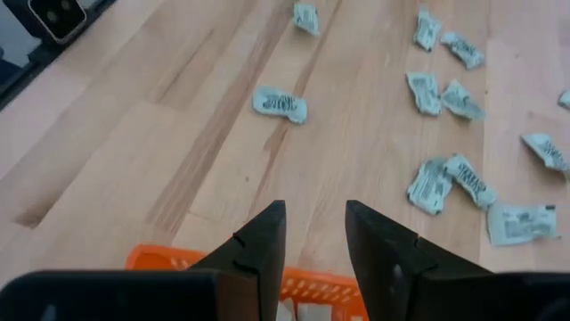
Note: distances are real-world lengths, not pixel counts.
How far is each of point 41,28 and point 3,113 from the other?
8.0 cm

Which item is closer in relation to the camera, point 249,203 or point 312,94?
point 249,203

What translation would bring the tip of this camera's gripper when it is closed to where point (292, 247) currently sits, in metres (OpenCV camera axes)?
(-0.006, 0.046, 0.112)

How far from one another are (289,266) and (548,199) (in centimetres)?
25.0

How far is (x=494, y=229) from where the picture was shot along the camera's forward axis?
0.796 ft

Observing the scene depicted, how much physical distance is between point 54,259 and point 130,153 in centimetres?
9.1

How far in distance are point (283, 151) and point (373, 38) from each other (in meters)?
0.19

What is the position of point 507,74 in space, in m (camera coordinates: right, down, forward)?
(0.257, -0.103, 0.333)

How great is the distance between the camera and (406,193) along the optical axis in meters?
0.25

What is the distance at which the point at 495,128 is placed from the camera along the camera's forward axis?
296 mm

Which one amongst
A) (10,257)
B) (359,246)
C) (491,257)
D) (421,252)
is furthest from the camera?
(491,257)

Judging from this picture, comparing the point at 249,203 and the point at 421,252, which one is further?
the point at 249,203

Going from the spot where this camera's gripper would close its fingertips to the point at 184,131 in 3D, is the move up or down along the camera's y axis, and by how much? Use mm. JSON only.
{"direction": "up", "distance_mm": 46}

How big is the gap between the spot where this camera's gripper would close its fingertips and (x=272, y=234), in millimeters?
37

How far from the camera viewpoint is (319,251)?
222 mm

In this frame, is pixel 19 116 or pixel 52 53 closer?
pixel 19 116

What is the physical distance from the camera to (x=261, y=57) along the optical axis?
30.1cm

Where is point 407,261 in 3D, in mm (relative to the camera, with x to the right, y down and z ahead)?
(26, 21, 62)

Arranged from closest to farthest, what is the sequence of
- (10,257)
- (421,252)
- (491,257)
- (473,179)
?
(421,252), (10,257), (491,257), (473,179)

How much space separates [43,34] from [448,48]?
421 millimetres

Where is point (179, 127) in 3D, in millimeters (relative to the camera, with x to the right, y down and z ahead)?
(-95, -31, 254)

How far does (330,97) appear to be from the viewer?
0.947 ft

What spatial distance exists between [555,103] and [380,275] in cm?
38.2

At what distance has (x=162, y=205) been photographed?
22.4cm

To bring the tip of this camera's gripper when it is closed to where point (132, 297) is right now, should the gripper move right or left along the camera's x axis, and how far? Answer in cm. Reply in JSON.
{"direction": "left", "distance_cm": 3.0}

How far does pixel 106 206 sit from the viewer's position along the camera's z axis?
21.8 centimetres

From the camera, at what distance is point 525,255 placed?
0.785 ft
